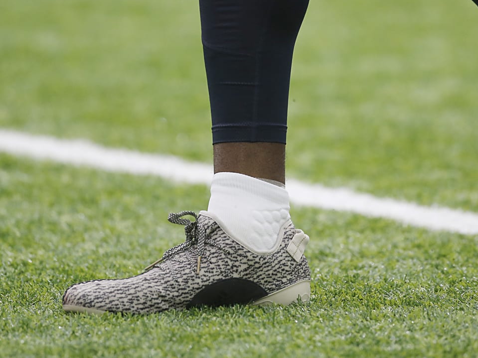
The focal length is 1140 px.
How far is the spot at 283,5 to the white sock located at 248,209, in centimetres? My estimate is 24 centimetres.
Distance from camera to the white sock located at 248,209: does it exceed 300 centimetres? no
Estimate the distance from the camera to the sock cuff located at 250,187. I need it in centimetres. The depth is 132 centimetres.
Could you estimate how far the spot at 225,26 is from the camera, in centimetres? It's roughly 133 centimetres from the lens.
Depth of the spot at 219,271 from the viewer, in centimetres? It's 132 centimetres away.
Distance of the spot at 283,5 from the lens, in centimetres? 133 centimetres from the camera.
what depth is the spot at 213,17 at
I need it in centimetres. Its depth is about 133 centimetres.
